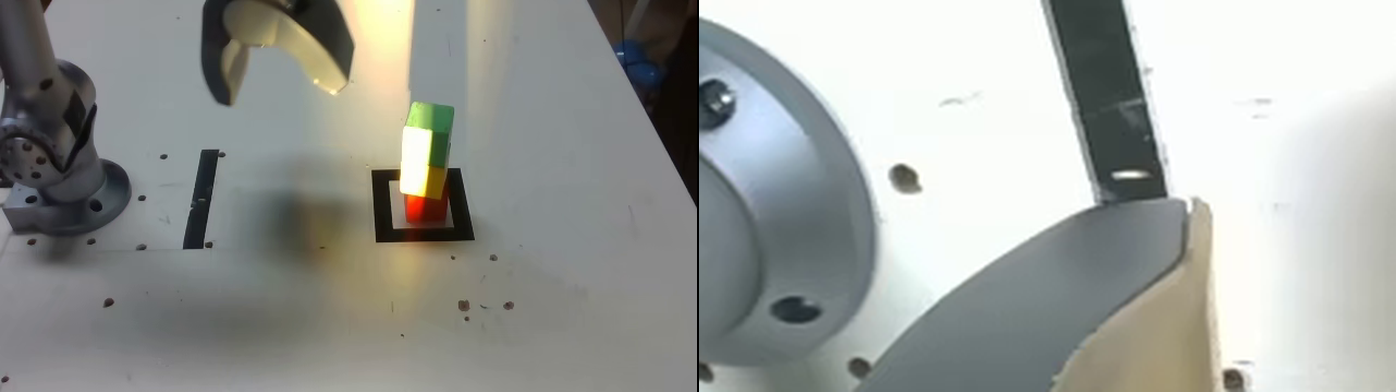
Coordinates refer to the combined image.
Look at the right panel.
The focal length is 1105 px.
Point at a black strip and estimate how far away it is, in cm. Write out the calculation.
Position in the image: (1086, 9)
Edge pixels: (1050, 28), (1124, 8)
Size in pixels = sqrt((1124 - 1050)^2 + (28 - 8)^2) = 77 px
Actual size: about 1.9 cm
Depth = focal length * actual size / size in pixels = 1105 * 1.9 / 77 = 27.3 cm
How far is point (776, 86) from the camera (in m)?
0.280
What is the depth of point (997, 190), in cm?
29.1
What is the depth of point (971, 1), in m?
0.265
